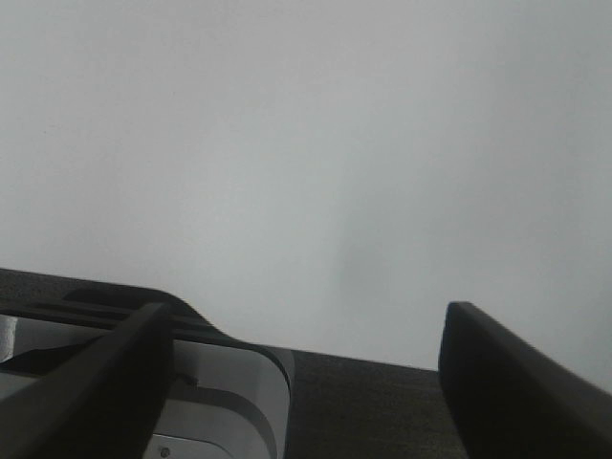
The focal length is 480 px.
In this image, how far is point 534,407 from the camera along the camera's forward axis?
78 millimetres

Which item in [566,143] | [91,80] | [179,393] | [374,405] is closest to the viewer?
[566,143]

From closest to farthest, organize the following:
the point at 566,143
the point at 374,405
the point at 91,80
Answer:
the point at 566,143, the point at 91,80, the point at 374,405

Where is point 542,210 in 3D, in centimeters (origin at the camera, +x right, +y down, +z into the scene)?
(13.3, -0.1, 27.2)

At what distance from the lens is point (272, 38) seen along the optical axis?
0.934 ft

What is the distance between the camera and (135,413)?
0.317ft

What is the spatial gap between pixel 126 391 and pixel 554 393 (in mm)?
76

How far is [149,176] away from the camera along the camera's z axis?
0.29m

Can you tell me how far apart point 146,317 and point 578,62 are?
271mm

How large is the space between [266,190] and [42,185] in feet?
0.46

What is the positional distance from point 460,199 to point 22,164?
26.6 cm

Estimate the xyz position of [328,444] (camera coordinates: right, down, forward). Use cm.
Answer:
(5.0, 51.3, 106.7)

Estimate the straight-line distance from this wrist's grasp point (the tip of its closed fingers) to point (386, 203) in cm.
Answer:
17.0

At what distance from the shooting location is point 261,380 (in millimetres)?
710

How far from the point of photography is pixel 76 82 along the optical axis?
0.968 feet

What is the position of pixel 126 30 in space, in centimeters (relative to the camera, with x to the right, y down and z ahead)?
(-10.8, -11.0, 29.2)

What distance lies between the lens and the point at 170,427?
0.50 metres

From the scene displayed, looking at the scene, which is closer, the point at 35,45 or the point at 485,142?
the point at 485,142

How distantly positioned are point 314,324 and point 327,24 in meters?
0.18

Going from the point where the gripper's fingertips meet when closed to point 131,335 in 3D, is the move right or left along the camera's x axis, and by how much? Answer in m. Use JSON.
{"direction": "left", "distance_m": 0.035}

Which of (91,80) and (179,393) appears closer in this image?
(91,80)

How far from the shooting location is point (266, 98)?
28.5 centimetres

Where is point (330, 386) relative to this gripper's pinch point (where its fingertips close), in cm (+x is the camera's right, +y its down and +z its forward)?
(5.3, 35.1, 93.3)

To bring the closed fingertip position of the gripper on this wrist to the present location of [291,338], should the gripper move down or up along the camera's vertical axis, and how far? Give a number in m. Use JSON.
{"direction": "down", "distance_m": 0.043}

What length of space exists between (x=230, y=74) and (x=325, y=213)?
10.1cm

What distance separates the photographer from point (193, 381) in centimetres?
71.8

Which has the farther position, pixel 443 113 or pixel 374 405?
pixel 374 405
